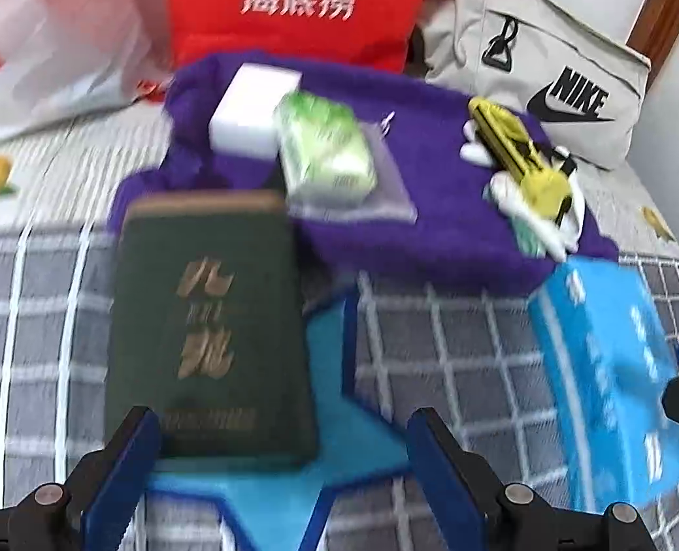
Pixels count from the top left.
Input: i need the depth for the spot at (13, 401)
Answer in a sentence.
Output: From the viewpoint of this photo, the spot at (13, 401) is 15.0 cm away.
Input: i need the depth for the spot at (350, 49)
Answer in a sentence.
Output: From the viewpoint of this photo, the spot at (350, 49) is 33.8 cm away.
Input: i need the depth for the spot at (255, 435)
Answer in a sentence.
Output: From the viewpoint of this photo, the spot at (255, 435) is 12.5 cm away.
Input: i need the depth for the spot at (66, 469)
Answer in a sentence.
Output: From the viewpoint of this photo, the spot at (66, 469) is 13.9 cm away.
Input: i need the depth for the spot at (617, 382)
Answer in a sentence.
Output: From the viewpoint of this photo, the spot at (617, 382) is 18.1 cm away.
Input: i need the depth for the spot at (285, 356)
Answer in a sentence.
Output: From the viewpoint of this photo, the spot at (285, 356) is 14.4 cm away.
